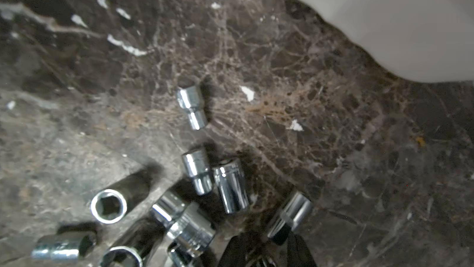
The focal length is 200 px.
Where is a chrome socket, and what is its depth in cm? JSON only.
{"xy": [297, 207], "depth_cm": 9.9}
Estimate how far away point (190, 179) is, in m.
0.091
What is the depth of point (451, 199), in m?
0.114
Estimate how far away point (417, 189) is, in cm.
11.2
